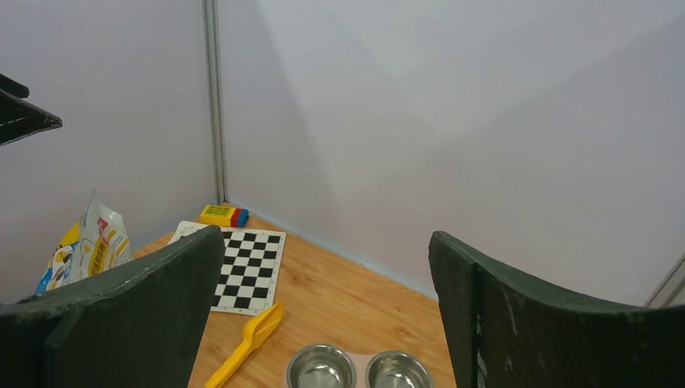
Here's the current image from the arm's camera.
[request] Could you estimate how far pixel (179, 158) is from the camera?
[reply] 105.7 centimeters
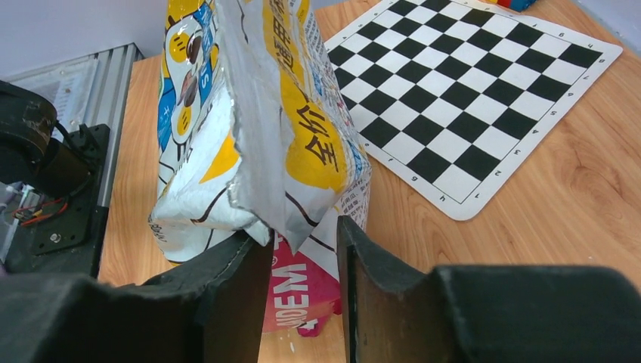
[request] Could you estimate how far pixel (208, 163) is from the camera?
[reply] 12.0 centimeters
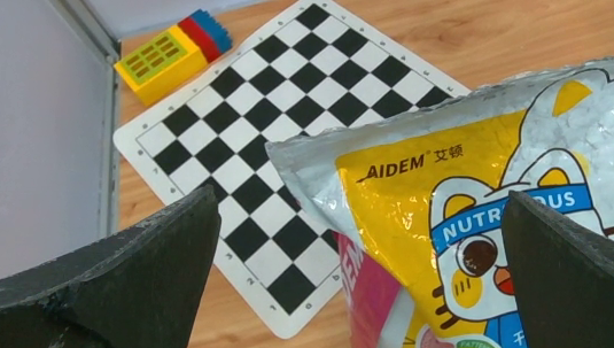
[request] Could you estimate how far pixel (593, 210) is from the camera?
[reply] 28.0 centimeters
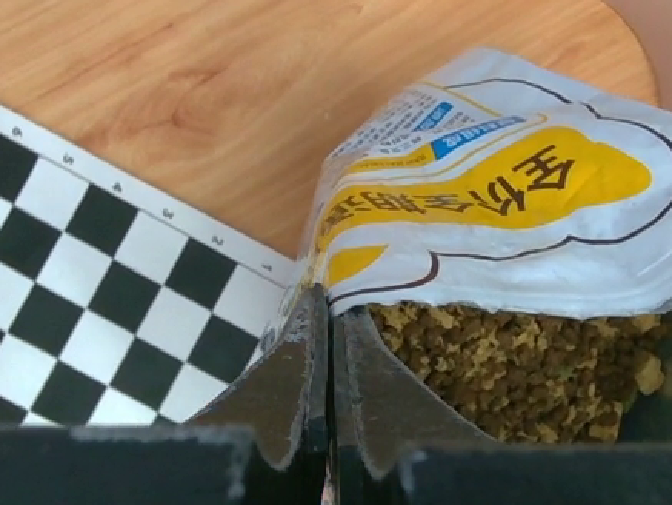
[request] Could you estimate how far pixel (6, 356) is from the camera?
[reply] 43.5 centimeters
